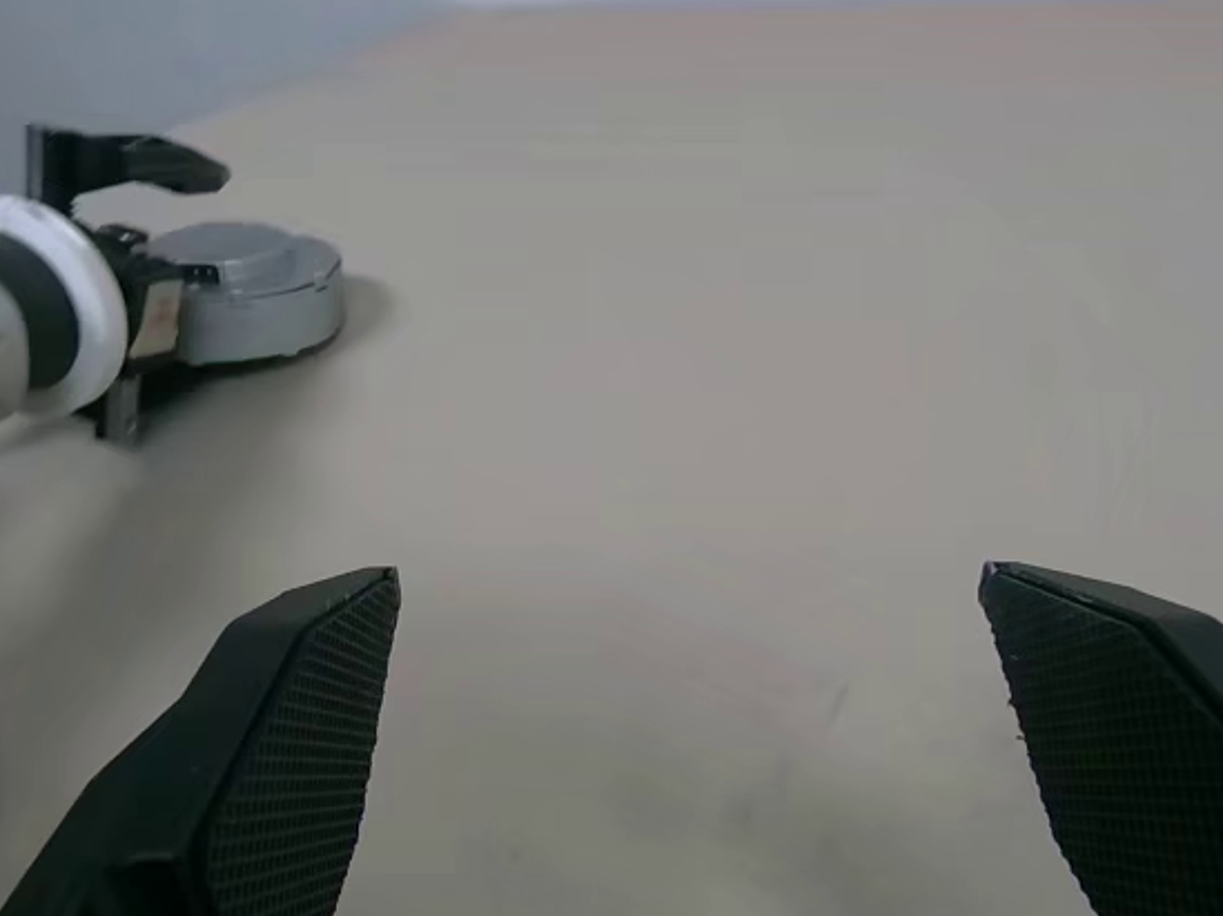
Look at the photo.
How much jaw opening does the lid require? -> 0.059m
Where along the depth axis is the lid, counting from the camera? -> 0.323m
